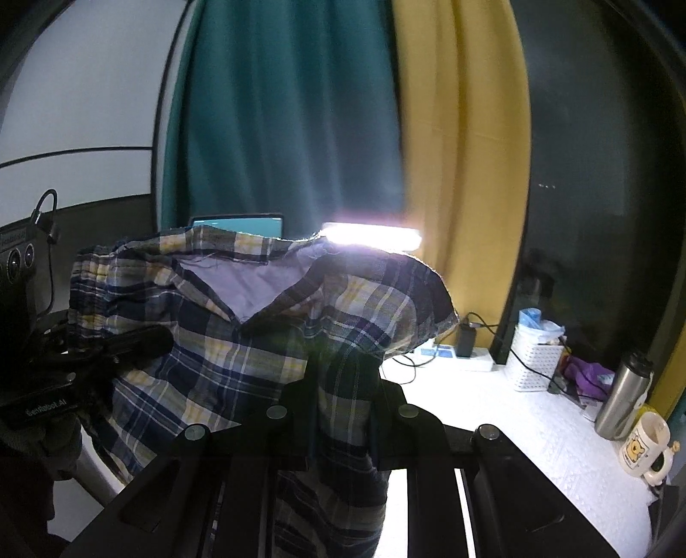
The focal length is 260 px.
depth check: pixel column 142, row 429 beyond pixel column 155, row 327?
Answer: no
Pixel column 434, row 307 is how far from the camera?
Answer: 0.114 m
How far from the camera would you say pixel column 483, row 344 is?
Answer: 0.566 m
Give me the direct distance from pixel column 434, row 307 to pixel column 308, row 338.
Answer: 0.059 m
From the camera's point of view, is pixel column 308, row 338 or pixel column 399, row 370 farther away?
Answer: pixel column 399, row 370
